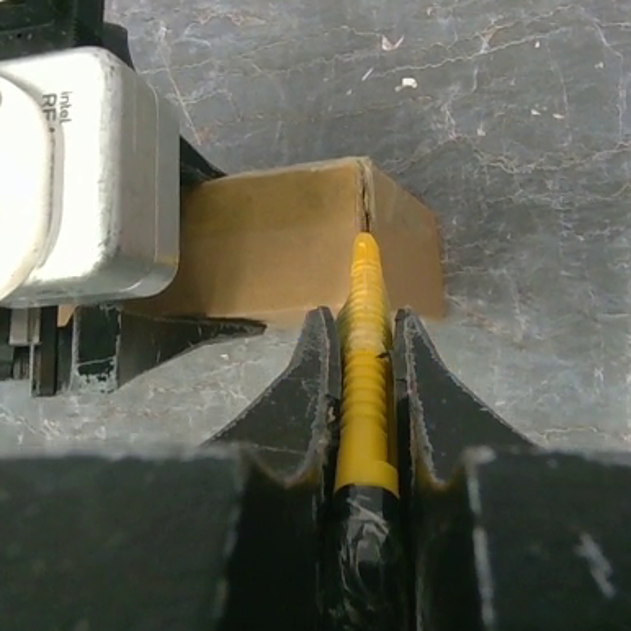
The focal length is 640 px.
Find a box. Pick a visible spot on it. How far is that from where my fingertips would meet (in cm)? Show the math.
Where the fingertips would meet: pixel (370, 329), depth ≈ 14.9 cm
Box: pixel (264, 234), depth ≈ 22.3 cm
Forward = object depth − fingertip depth = 22.3 − 14.9 = 7.4 cm
Right of the fingertips ≈ -3.8 cm
Down from the fingertips ≈ -2.4 cm
Total distance = √(forward² + right² + down²) = √(7.4² + (-3.8)² + (-2.4)²) = 8.7 cm
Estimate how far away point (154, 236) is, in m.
0.115
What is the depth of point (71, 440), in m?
0.353
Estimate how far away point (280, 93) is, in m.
0.340
